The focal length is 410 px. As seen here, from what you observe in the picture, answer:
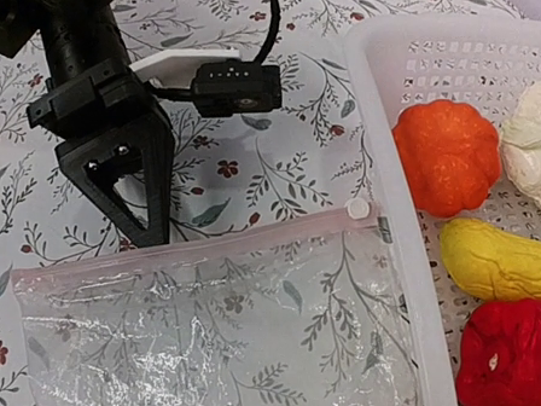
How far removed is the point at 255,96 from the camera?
23.8 cm

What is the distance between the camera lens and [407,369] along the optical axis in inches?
9.33

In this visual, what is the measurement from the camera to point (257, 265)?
10.83 inches

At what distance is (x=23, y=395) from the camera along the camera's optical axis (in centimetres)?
23.1

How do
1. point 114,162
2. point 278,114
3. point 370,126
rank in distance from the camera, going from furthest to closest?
1. point 278,114
2. point 114,162
3. point 370,126

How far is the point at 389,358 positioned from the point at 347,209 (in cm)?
10.9

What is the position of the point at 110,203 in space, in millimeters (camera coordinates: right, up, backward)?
(-94, 0, -229)

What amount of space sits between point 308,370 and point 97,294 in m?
0.154

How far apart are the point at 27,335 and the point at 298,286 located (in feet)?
0.658

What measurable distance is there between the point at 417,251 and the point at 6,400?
0.285 metres

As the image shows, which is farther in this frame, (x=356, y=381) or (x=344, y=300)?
(x=344, y=300)

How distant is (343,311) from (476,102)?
0.612ft

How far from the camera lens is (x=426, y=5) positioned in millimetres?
419

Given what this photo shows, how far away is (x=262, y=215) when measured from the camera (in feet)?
0.964

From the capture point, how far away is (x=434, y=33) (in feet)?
0.798

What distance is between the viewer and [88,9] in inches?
8.91

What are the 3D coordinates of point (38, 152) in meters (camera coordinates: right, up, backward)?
(-0.211, 0.048, -0.333)

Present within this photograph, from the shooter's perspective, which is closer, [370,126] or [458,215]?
[370,126]

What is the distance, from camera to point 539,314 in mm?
176

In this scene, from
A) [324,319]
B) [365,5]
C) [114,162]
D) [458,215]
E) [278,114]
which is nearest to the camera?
[114,162]

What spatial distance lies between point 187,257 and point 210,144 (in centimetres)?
9.8

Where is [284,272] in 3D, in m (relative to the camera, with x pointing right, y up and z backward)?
(0.009, -0.046, -0.272)

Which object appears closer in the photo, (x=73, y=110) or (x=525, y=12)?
(x=73, y=110)
